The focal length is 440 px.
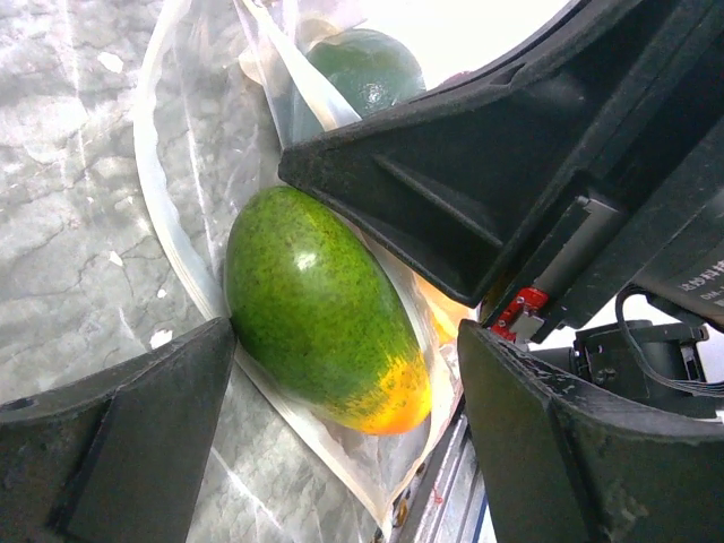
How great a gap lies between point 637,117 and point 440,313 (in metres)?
0.10

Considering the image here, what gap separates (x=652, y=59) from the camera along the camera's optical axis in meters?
0.09

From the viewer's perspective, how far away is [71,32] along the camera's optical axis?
0.450ft

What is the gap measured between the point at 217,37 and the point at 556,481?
205 millimetres

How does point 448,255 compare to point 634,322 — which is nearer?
point 448,255

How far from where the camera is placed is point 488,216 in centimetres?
12.9

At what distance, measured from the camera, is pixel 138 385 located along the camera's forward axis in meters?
0.09

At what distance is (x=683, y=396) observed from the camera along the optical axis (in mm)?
300

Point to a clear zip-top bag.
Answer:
(191, 243)

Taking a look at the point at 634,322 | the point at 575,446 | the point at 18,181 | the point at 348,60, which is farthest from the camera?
the point at 634,322

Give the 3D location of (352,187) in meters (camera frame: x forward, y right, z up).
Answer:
(0.143, -0.003, 0.028)

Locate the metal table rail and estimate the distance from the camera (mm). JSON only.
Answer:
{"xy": [453, 498], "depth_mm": 283}

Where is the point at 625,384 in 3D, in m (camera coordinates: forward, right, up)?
(0.321, 0.193, -0.080)

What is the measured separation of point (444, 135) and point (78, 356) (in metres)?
0.12

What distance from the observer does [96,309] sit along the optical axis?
12.6 cm

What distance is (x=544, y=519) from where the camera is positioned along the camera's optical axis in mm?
82

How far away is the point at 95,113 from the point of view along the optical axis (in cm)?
13.8

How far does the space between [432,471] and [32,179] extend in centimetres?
25.2

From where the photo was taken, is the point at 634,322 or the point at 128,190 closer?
the point at 128,190
